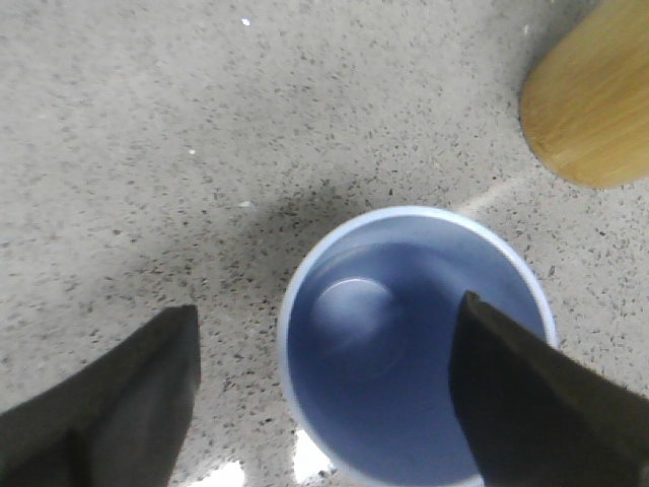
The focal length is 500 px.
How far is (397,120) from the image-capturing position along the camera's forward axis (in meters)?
0.260

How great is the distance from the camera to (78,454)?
0.066 m

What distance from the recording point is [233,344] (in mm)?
232

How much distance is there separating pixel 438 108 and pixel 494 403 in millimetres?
197

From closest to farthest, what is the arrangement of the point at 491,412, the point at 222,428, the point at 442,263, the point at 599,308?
the point at 491,412 → the point at 442,263 → the point at 222,428 → the point at 599,308

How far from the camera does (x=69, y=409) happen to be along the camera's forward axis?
0.070 meters

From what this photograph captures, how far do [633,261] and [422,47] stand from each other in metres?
0.158

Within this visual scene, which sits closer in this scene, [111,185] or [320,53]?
[111,185]

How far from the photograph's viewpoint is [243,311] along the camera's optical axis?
0.235 metres

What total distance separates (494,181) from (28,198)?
0.228m

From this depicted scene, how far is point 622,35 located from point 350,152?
0.124 meters

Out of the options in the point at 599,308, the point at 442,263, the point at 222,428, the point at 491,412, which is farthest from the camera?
the point at 599,308

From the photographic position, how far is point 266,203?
245 mm

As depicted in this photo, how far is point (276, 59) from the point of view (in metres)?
0.258

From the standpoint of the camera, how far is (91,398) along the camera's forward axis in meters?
0.073

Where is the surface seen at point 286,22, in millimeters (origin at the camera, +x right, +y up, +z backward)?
(-20, 104, -262)

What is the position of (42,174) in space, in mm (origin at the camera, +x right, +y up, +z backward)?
(-133, 22, -235)

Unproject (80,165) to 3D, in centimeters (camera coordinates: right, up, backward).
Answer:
(-11.6, 2.6, -23.8)

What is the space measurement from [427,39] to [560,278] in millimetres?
144

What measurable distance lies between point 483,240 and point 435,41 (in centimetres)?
16.2

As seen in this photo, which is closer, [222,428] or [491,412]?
[491,412]

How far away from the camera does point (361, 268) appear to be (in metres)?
0.230

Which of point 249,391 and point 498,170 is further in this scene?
point 498,170
